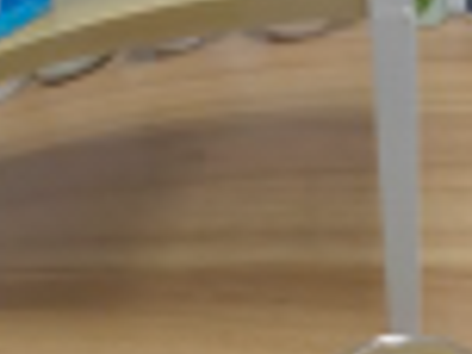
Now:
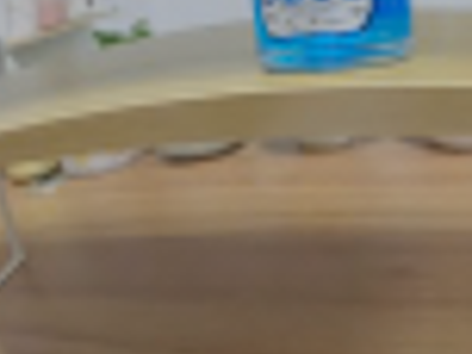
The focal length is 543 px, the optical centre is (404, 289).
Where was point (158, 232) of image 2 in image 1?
[24, 150]
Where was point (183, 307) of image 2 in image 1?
[28, 209]
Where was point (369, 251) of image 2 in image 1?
[177, 141]
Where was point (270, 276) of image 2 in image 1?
[95, 173]
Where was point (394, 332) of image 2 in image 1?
[173, 207]
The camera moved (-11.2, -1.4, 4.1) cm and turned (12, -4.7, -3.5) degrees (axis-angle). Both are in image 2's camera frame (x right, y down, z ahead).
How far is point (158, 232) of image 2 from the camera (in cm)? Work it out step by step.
Same point in image 1: (24, 150)
Lens distortion: too large to triangulate
Estimated depth ≈ 40.4 cm
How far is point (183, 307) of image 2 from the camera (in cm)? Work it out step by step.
Same point in image 1: (28, 209)
Lens distortion: too large to triangulate
Estimated depth ≈ 31.6 cm
